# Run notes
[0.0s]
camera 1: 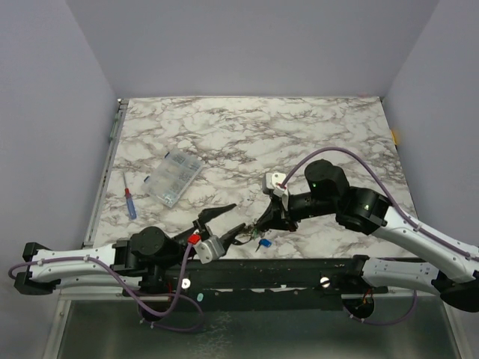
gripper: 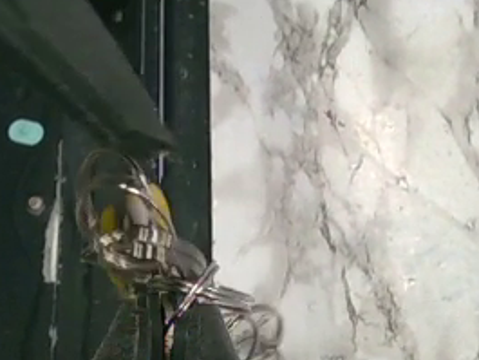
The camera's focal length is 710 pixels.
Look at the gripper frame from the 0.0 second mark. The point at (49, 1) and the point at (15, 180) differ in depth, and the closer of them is the point at (49, 1).
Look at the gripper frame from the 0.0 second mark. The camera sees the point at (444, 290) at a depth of 402 mm.
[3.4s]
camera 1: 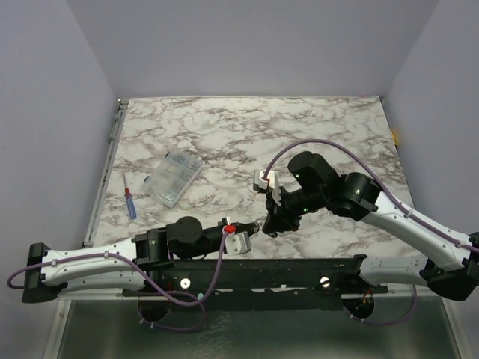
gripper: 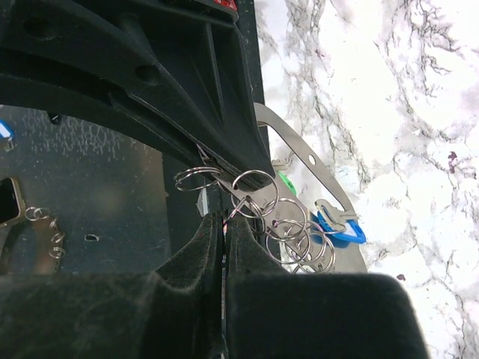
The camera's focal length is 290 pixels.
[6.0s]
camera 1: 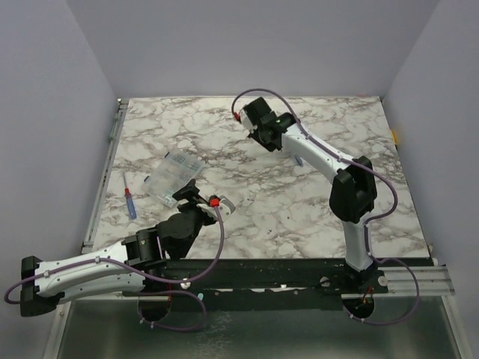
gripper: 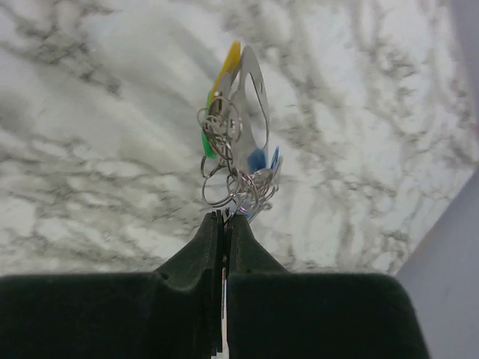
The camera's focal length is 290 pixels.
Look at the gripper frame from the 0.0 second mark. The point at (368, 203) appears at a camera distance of 422 mm.
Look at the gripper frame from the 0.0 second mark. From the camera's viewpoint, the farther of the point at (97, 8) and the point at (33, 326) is the point at (97, 8).
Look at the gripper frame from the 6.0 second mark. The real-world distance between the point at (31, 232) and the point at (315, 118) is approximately 277 mm.
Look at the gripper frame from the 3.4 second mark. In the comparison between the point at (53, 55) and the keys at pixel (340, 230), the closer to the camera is the point at (53, 55).
